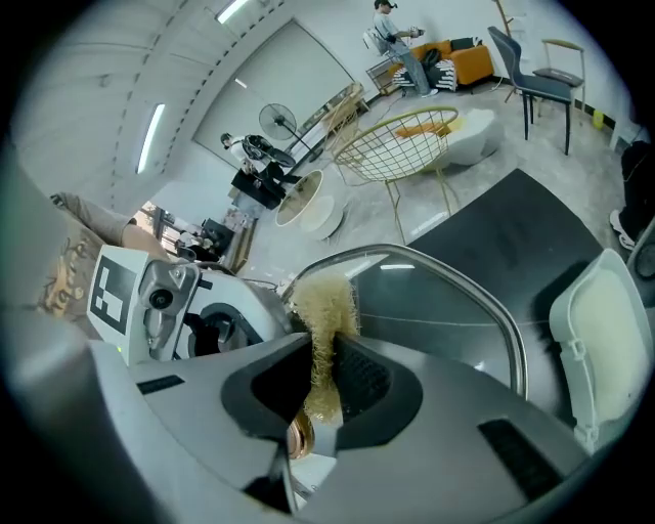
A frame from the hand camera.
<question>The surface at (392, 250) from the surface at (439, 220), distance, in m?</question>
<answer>~0.943 meters</answer>
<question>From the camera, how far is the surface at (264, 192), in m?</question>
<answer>~3.002 meters</answer>
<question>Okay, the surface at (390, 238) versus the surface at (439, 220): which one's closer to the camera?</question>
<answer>the surface at (439, 220)</answer>
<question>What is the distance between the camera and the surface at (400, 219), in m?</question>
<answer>~1.007 meters</answer>
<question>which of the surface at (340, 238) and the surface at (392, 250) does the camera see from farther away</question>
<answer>the surface at (340, 238)</answer>
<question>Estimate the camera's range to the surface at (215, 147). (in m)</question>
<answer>~2.889 meters</answer>
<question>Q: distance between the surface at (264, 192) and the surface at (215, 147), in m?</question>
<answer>~2.050 meters</answer>
